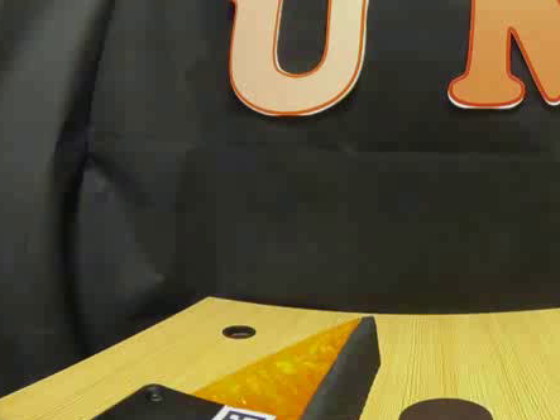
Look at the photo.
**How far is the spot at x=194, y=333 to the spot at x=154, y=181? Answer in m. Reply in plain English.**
The direct distance between the spot at x=194, y=333 and the spot at x=154, y=181 works out to 0.391 m.

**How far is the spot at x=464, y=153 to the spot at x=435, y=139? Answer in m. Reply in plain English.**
The direct distance between the spot at x=464, y=153 and the spot at x=435, y=139 works out to 0.058 m.

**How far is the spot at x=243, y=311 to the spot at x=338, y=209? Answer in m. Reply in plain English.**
The direct distance between the spot at x=243, y=311 and the spot at x=338, y=209 works out to 0.277 m.

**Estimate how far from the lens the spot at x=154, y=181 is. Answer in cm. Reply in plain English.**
The spot at x=154, y=181 is at a depth of 84.8 cm.

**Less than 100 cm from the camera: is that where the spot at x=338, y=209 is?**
yep

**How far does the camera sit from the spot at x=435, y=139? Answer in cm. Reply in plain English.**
From the viewpoint of this photo, the spot at x=435, y=139 is 64.7 cm away.

